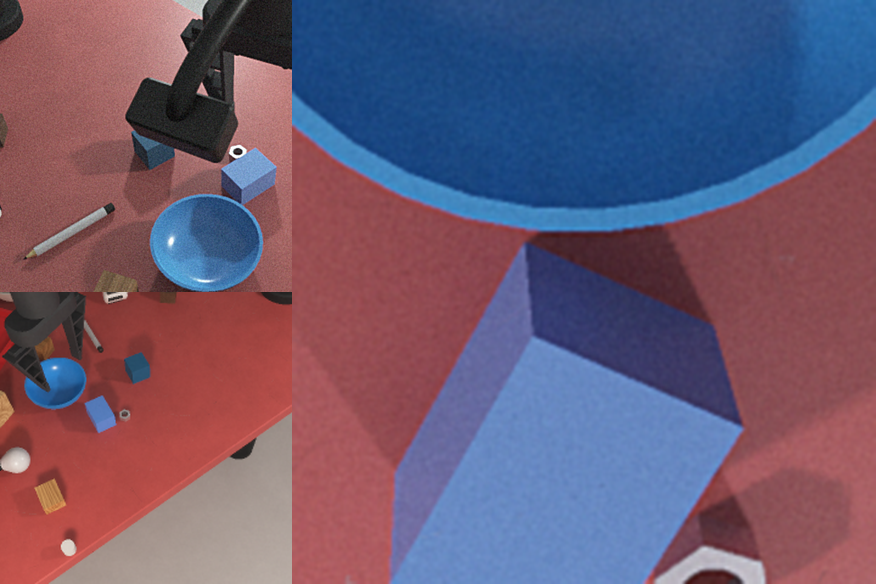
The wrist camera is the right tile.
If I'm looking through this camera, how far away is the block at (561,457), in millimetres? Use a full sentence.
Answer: From where the picture was taken, the block at (561,457) is about 238 millimetres away.
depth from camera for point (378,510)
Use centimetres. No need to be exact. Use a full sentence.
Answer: From the lens, point (378,510) is about 27 centimetres away.
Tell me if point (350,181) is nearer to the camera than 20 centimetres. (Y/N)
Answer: N.
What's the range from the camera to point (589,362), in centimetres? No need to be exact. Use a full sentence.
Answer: From the viewpoint of this photo, point (589,362) is 23 centimetres away.
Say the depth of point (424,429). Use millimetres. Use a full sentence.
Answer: From the viewpoint of this photo, point (424,429) is 264 millimetres away.
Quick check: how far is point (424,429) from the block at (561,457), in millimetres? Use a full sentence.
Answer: The estimated distance from the block at (561,457) to point (424,429) is 33 millimetres.
